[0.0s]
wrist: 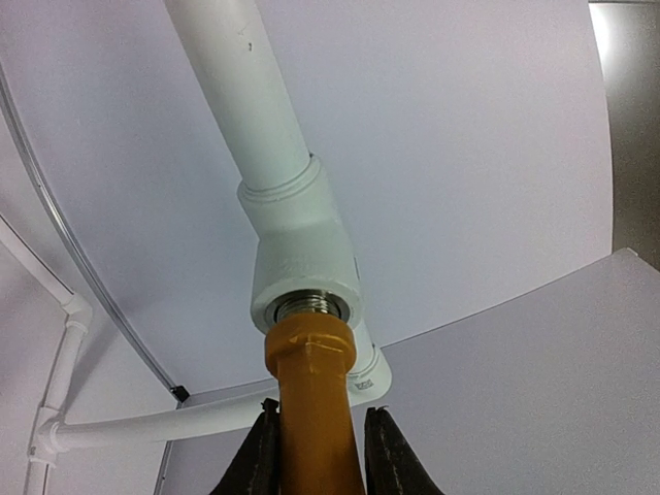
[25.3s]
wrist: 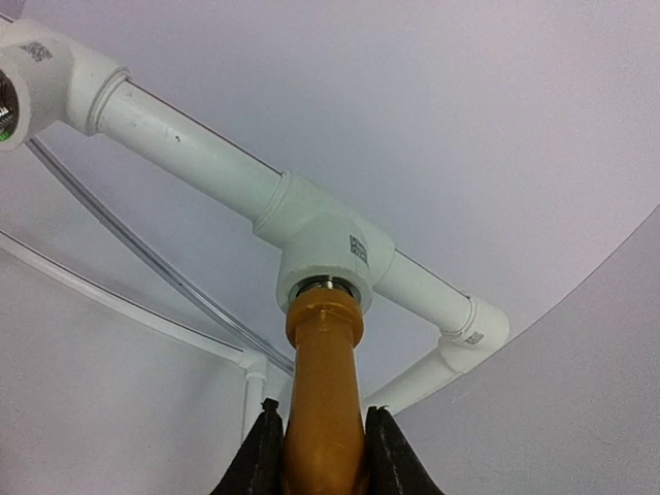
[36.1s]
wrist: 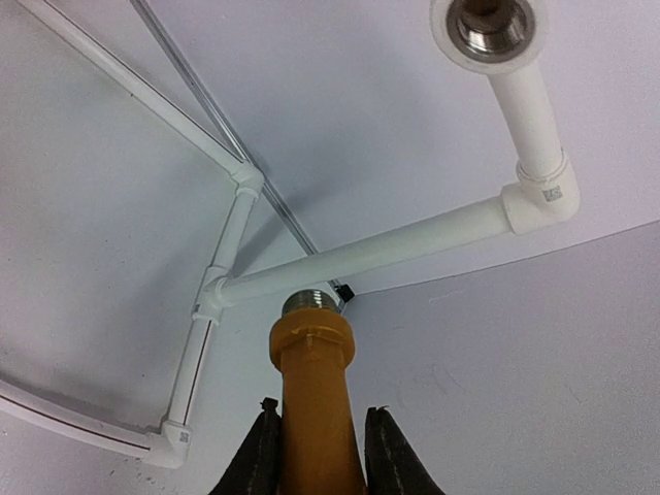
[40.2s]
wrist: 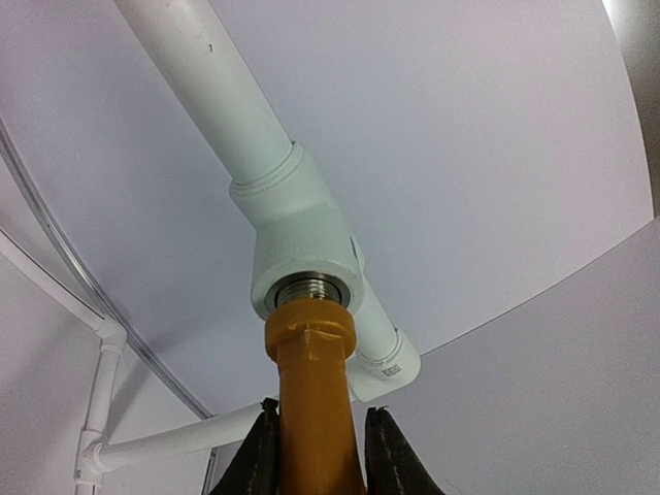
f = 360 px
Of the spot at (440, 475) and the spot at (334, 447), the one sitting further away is the spot at (440, 475).
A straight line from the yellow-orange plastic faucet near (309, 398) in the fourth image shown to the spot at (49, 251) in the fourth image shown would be 52.2 cm long.
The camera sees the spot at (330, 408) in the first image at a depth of 7.7 cm.
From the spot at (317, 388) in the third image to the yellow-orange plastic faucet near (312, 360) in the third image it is 0.9 cm.
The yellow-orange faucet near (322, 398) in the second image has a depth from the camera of 8.4 cm.
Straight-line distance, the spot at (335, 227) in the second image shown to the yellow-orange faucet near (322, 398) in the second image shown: 8.4 cm.
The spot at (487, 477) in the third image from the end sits 37.2 cm from the camera.
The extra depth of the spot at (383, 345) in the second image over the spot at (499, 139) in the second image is 18.7 cm.
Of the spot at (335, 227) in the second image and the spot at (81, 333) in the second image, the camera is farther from the spot at (81, 333) in the second image.
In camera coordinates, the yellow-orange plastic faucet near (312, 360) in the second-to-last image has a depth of 9.2 cm.
